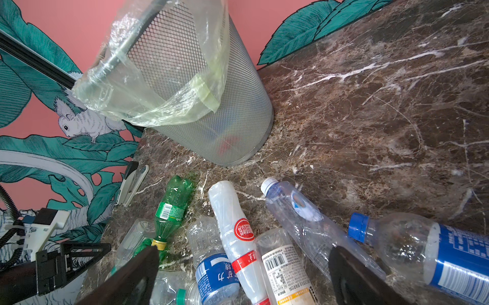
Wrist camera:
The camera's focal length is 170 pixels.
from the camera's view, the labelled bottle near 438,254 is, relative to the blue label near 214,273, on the right.
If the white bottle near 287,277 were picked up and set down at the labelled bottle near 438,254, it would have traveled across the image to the right.
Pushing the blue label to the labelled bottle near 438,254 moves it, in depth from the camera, closer
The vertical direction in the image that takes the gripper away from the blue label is up.
